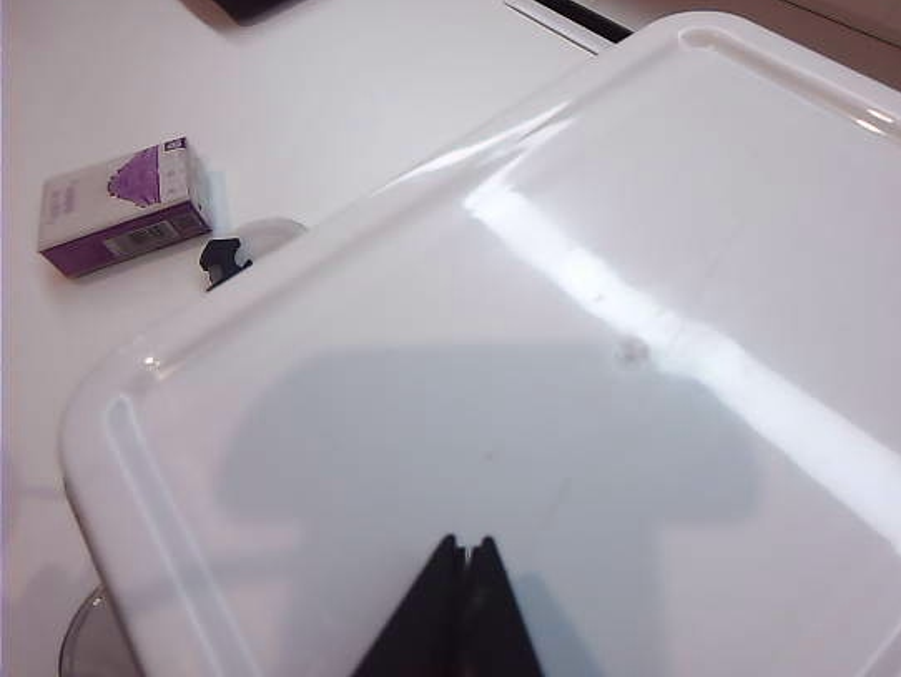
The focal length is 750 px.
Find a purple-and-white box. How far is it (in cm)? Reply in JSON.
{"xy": [108, 212], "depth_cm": 37.0}
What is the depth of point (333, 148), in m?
0.423
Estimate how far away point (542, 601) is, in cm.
12.5
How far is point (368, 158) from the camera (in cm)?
41.3
